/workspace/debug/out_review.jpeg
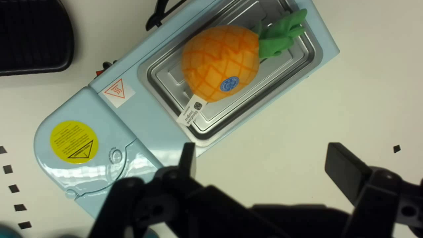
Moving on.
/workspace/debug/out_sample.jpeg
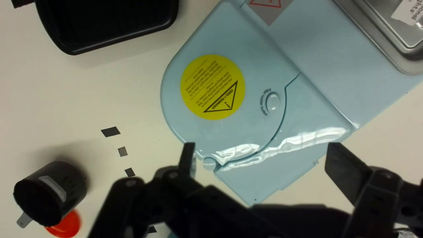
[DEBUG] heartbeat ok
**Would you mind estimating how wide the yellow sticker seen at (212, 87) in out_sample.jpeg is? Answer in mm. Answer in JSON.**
{"value_mm": 64}

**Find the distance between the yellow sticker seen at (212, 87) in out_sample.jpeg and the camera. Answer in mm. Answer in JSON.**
{"value_mm": 238}

